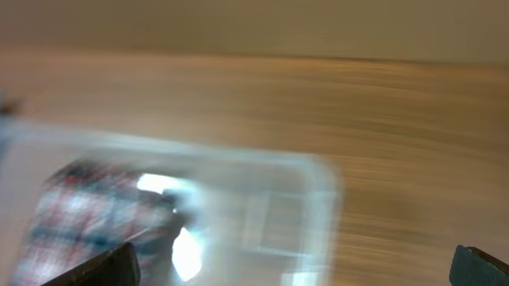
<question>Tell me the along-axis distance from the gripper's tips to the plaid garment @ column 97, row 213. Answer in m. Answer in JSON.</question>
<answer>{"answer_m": 0.267}</answer>
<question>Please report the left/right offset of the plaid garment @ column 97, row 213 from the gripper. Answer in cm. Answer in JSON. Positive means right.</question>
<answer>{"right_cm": -26.7}</answer>
